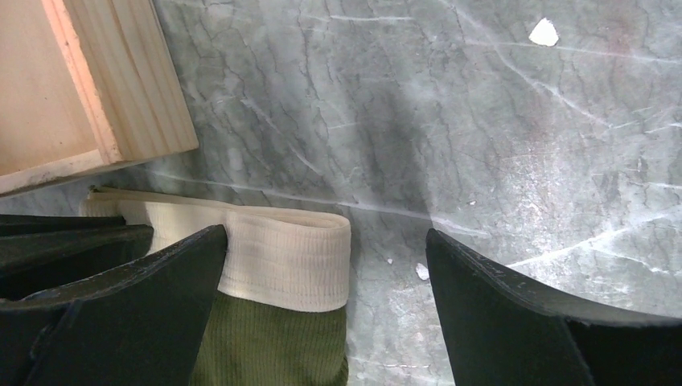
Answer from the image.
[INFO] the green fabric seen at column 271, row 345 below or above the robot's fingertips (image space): below
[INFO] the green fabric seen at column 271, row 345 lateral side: left
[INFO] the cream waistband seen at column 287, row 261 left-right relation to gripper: left
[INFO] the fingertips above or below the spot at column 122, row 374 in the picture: above
